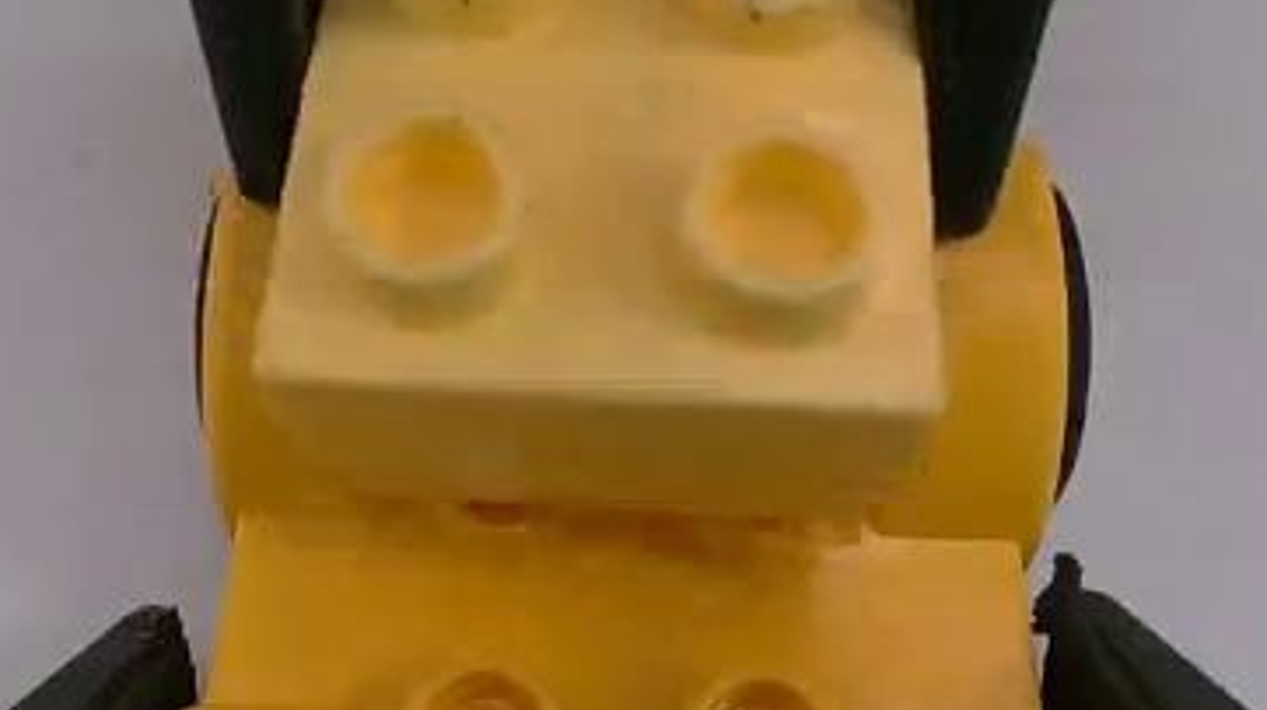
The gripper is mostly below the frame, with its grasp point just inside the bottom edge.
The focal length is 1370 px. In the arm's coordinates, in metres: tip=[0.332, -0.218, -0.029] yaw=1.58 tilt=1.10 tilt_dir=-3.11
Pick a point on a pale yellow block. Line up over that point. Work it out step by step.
Pale yellow block: pixel (498, 323)
Spot straight below the gripper: (618, 676)
Offset right in the picture ≈ -0.004 m
Offset up in the picture ≈ 0.005 m
Picture right, in the arm's axes = (cos(yaw), sin(yaw)) = (cos(1.58), sin(1.58)) = (-0.009, 1.000)
Picture up, in the arm's axes = (-sin(yaw), cos(yaw)) = (-1.000, -0.009)
Move = offset right × picture right + offset up × picture up = -0.004 × (-0.009, 1.000) + 0.005 × (-1.000, -0.009) = (-0.005, -0.004) m
New position = tip + move = (0.332, -0.218) + (-0.005, -0.004) = (0.327, -0.222) m
Length of the move = √((-0.005)² + (-0.004)²) = 0.006 m
Lined up already (within 0.02 m)? 0.006 < 0.02, so yes
